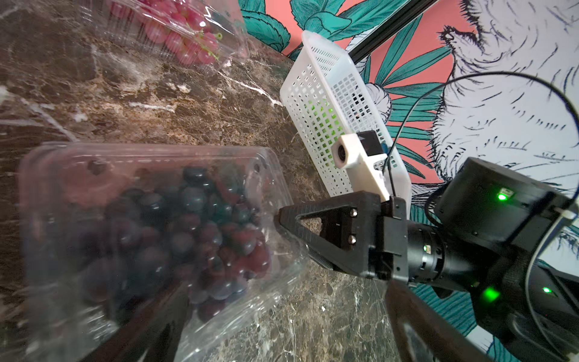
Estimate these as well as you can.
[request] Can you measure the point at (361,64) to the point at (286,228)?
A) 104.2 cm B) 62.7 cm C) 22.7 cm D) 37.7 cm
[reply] B
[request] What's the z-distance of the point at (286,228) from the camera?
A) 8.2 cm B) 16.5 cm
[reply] B
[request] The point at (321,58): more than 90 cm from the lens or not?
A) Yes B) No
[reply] B
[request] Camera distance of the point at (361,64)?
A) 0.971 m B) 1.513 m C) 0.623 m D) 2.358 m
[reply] C
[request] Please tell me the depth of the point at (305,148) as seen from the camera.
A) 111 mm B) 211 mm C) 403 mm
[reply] C
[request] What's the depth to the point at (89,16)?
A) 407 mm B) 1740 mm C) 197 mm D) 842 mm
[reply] C
